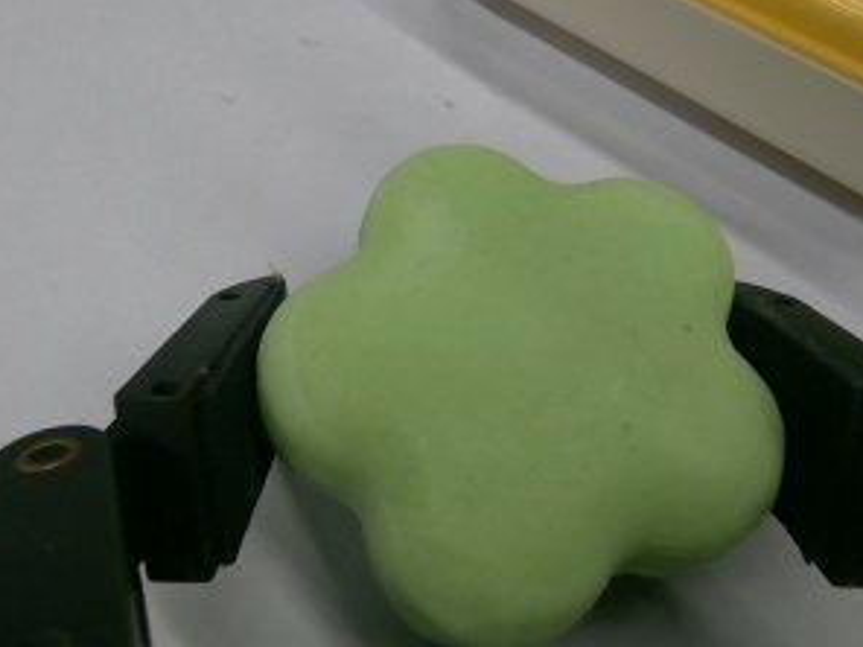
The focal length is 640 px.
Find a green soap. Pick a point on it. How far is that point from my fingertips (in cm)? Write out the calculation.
Where the fingertips would meet: pixel (492, 333), depth ≈ 11.2 cm
Green soap: pixel (514, 394), depth ≈ 6.6 cm
Forward = object depth - fingertip depth = 6.6 - 11.2 = -4.6 cm
Right of the fingertips ≈ -0.1 cm
Down from the fingertips ≈ 0.4 cm
Total distance = sqrt(forward^2 + right^2 + down^2) = sqrt((-4.6)^2 + (-0.1)^2 + 0.4^2) = 4.6 cm
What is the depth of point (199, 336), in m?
0.07
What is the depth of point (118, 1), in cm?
14.9
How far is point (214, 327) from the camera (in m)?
0.08
